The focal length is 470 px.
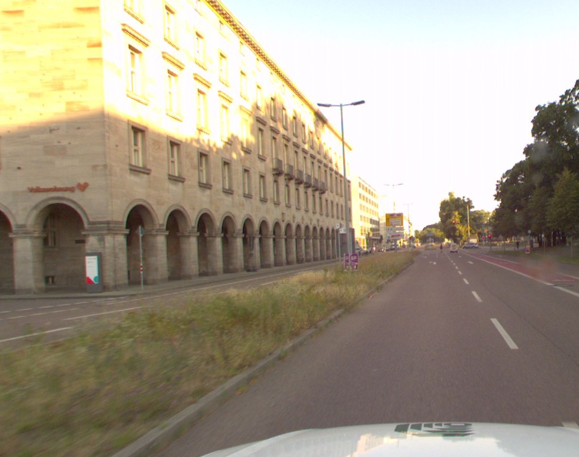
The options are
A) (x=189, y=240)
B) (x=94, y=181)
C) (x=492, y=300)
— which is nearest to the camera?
(x=492, y=300)

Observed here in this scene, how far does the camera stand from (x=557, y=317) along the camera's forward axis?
8.74 metres

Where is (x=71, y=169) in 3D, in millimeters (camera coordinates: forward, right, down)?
(27114, -9917, -2781)

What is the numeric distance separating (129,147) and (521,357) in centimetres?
2573

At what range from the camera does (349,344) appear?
7.47m

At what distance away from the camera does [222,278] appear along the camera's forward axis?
35.6m

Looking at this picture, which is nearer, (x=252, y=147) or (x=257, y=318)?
(x=257, y=318)

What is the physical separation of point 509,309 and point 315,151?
185 ft

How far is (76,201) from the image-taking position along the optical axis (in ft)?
88.5

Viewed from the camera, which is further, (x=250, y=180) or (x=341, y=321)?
(x=250, y=180)

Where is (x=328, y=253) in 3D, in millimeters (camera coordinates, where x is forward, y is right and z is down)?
(71757, 6233, 3704)

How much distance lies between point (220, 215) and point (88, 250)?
12.2 metres

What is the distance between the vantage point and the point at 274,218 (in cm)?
4895

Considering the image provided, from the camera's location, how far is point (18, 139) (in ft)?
91.5

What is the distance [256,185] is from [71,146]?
1945 cm

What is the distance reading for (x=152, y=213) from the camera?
29835 mm

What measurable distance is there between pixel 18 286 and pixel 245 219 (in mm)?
15761

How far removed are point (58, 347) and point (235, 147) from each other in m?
33.8

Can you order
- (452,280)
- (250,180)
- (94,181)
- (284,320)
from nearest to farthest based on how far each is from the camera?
(284,320), (452,280), (94,181), (250,180)

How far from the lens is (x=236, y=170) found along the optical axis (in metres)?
41.0

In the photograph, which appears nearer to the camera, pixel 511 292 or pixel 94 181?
pixel 511 292

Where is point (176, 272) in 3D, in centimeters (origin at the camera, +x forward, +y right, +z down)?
(3882, -769, 330)

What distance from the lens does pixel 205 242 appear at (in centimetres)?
3666
